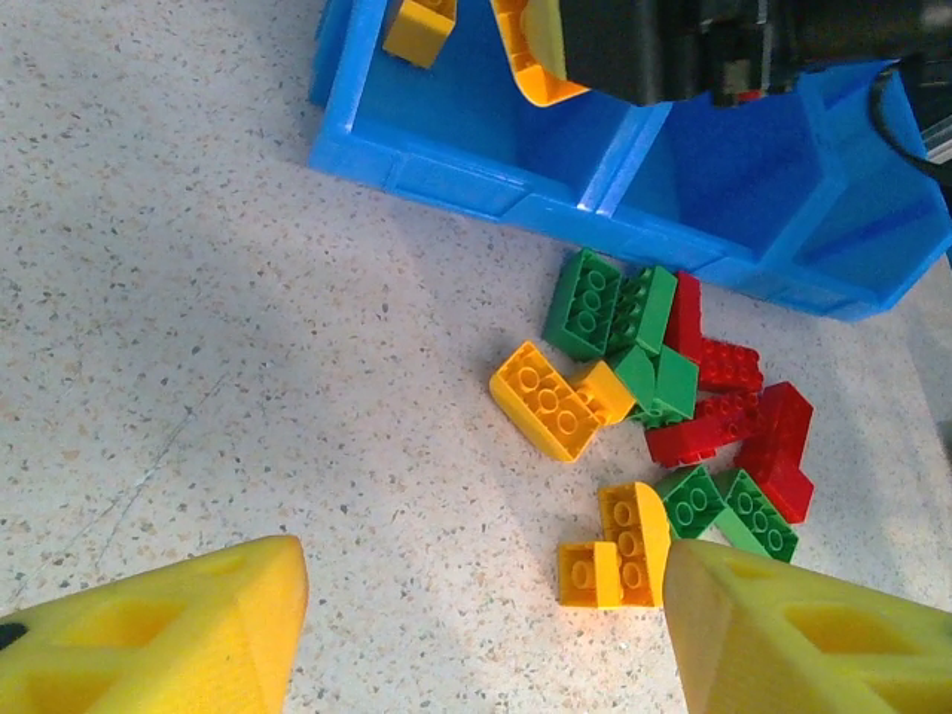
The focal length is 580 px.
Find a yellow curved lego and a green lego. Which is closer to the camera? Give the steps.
Yellow curved lego: pixel (540, 85), depth ~ 24.5 cm
Green lego: pixel (589, 281), depth ~ 35.7 cm
Comparison: 24.5 < 35.7
Closer to the camera: yellow curved lego
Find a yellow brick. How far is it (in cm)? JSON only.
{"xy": [421, 26], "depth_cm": 33.8}
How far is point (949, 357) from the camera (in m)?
0.61
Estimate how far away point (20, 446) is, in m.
0.21
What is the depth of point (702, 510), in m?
0.35
